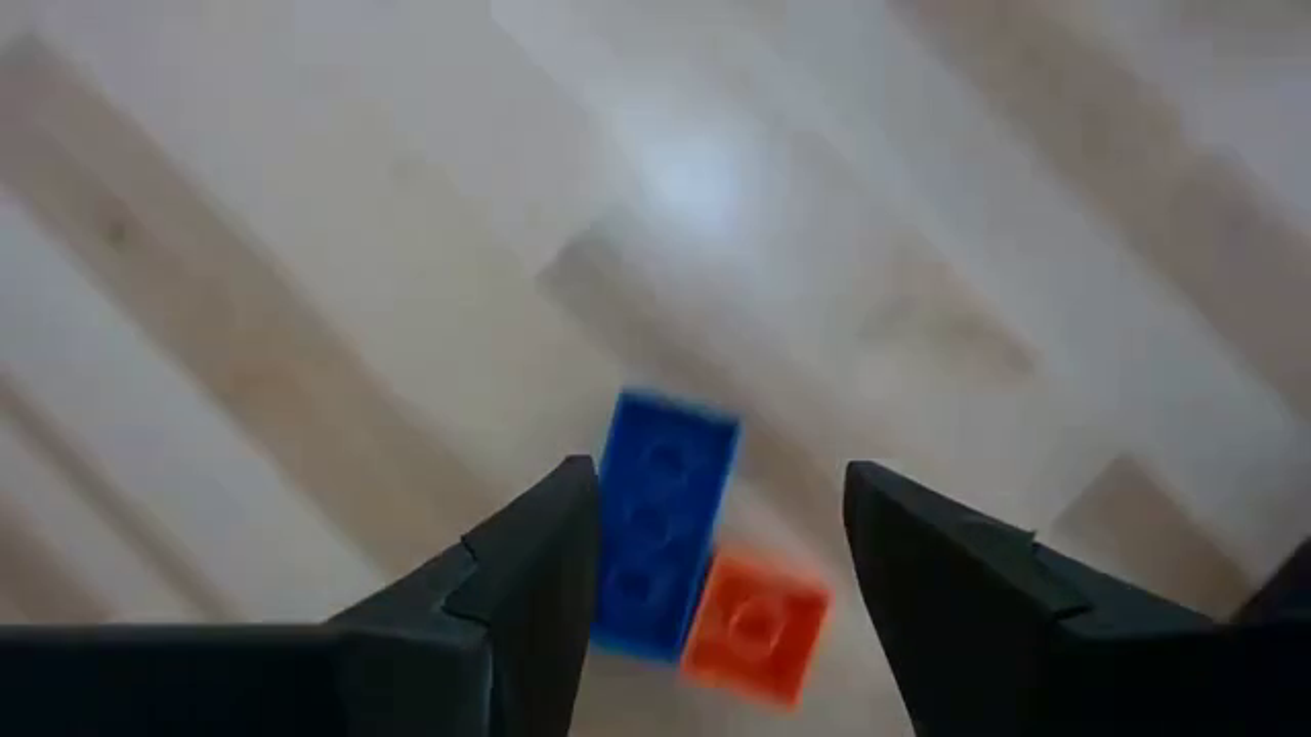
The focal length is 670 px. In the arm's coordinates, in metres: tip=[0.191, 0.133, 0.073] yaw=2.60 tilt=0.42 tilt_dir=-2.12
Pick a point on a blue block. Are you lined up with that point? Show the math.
Blue block: pixel (666, 527)
Going straight down, the gripper lands at: (707, 461)
Offset right in the picture: about -0.010 m
Offset up in the picture: about -0.016 m
Picture right, in the arm's axes = (cos(yaw), sin(yaw)) = (cos(2.60), sin(2.60)) = (-0.857, 0.516)
Picture up, in the arm's axes = (-sin(yaw), cos(yaw)) = (-0.516, -0.857)
Move = offset right * picture right + offset up * picture up = -0.010 * (-0.857, 0.516) + (-0.016) * (-0.516, -0.857) = (0.017, 0.009) m
Goal = tip + move = (0.191, 0.133) + (0.017, 0.009) = (0.208, 0.142) m
Distance to move = sqrt(0.017^2 + 0.009^2) = 0.019 m
Lined up (within 0.02 m)? 0.019 < 0.02, so yes
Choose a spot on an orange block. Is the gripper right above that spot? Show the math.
Orange block: pixel (758, 619)
Going straight down, the gripper lands at: (707, 461)
Offset right in the picture: about 0.012 m
Offset up in the picture: about -0.039 m
Picture right, in the arm's axes = (cos(yaw), sin(yaw)) = (cos(2.60), sin(2.60)) = (-0.857, 0.516)
Picture up, in the arm's axes = (-sin(yaw), cos(yaw)) = (-0.516, -0.857)
Move = offset right * picture right + offset up * picture up = 0.012 * (-0.857, 0.516) + (-0.039) * (-0.516, -0.857) = (0.010, 0.040) m
Goal = tip + move = (0.191, 0.133) + (0.010, 0.040) = (0.201, 0.173) m
Distance to move = sqrt(0.010^2 + 0.040^2) = 0.041 m
Lined up (within 0.02 m)? 0.041 >= 0.02, so no
